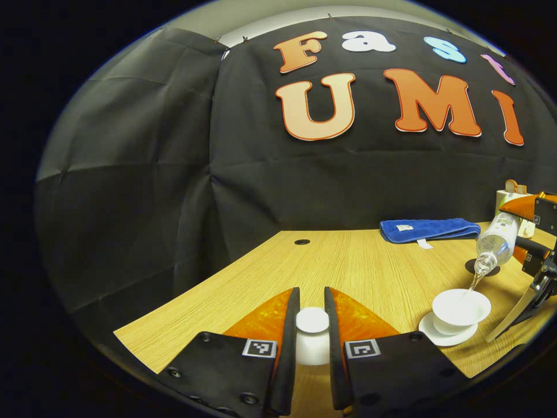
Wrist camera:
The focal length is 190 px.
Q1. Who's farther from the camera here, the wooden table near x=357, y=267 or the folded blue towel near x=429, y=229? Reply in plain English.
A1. The folded blue towel is the farther one.

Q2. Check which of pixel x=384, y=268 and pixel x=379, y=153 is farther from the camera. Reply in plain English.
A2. Probably pixel x=379, y=153.

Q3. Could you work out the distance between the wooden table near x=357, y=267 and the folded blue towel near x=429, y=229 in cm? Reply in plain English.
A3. I get 33.8 cm.

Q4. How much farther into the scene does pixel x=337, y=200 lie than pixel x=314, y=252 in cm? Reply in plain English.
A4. 14.9 cm, approximately.

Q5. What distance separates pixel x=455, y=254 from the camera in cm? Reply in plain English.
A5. It's roughly 30.8 cm from the lens.

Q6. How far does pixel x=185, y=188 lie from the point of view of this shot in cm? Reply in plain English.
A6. Depth: 59.3 cm.

